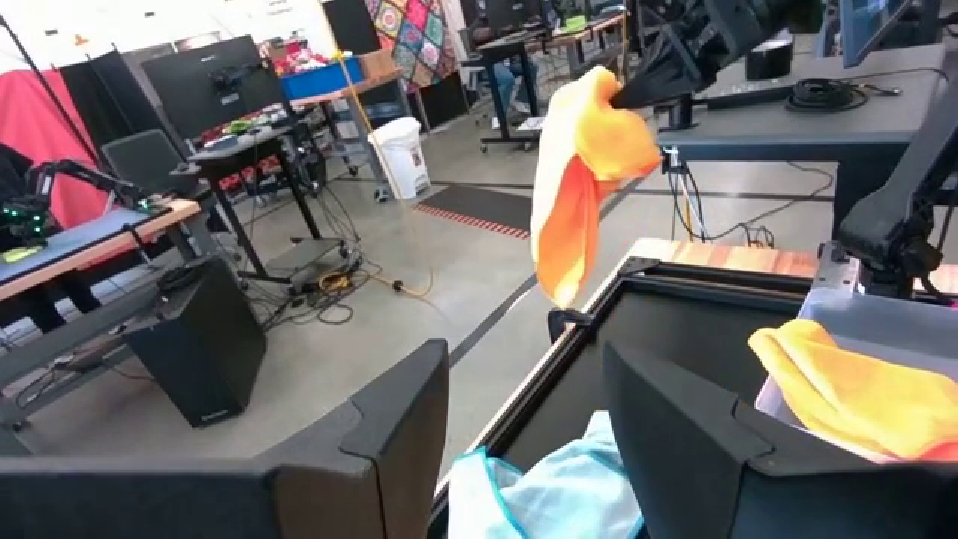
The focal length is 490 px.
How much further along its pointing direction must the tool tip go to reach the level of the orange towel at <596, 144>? 33.7 centimetres forward.
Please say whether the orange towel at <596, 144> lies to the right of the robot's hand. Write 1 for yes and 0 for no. 1
